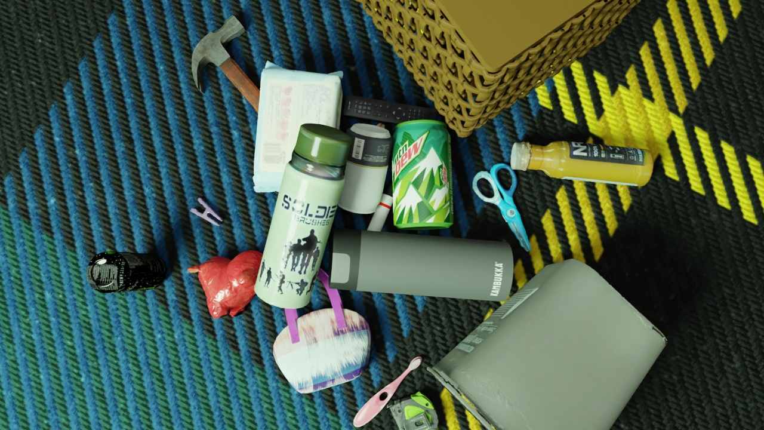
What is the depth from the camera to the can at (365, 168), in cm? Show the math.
Edges: (371, 124), (360, 214)
True size across the line of sight ~ 12.6 cm
Size in pixels = sqrt((371 - 360)**2 + (214 - 124)**2) = 91 px
Focal length ~ 550 px
Depth = focal length * true size / size in pixels = 550 * 12.6 / 91 = 76.2 cm
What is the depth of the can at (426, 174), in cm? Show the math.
Edges: (420, 119), (423, 229)
True size across the line of sight ~ 15.3 cm
Size in pixels = sqrt((423 - 420)**2 + (229 - 119)**2) = 110 px
Depth = focal length * true size / size in pixels = 550 * 15.3 / 110 = 76.5 cm
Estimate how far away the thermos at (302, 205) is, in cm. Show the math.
Edges: (328, 126), (277, 307)
True size across the line of sight ~ 23.9 cm
Size in pixels = sqrt((328 - 277)**2 + (307 - 126)**2) = 188 px
Depth = focal length * true size / size in pixels = 550 * 23.9 / 188 = 69.9 cm
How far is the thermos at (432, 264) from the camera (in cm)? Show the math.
Edges: (331, 259), (513, 271)
True size across the line of sight ~ 24.7 cm
Size in pixels = sqrt((513 - 331)**2 + (271 - 259)**2) = 182 px
Depth = focal length * true size / size in pixels = 550 * 24.7 / 182 = 74.6 cm
